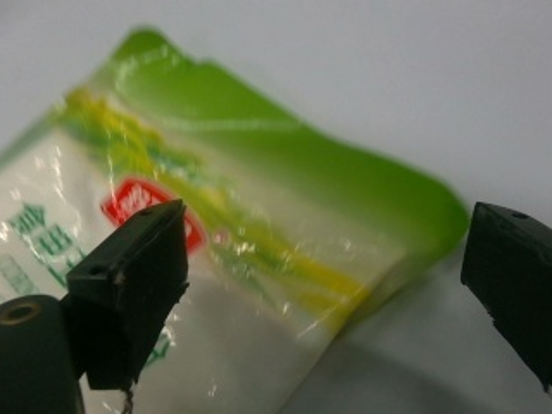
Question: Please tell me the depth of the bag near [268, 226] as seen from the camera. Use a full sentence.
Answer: The camera sees the bag near [268, 226] at a depth of 4.6 inches.

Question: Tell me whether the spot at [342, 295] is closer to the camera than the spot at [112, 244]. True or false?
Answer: false

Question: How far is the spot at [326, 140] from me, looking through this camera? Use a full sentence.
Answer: The spot at [326, 140] sits 5.4 inches from the camera.

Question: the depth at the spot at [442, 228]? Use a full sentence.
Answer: Relative to the camera, the spot at [442, 228] sits at a depth of 4.5 inches.

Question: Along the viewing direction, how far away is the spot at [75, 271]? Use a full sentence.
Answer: From the lens, the spot at [75, 271] is about 2.6 inches away.

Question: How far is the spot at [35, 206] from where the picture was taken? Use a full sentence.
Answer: From the look of it, the spot at [35, 206] is 5.0 inches from the camera.

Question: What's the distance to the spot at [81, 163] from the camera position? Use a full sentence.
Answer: Relative to the camera, the spot at [81, 163] sits at a depth of 5.4 inches.

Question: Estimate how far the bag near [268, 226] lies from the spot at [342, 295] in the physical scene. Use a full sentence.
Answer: From the spot at [342, 295] to the bag near [268, 226] it is 1.2 inches.

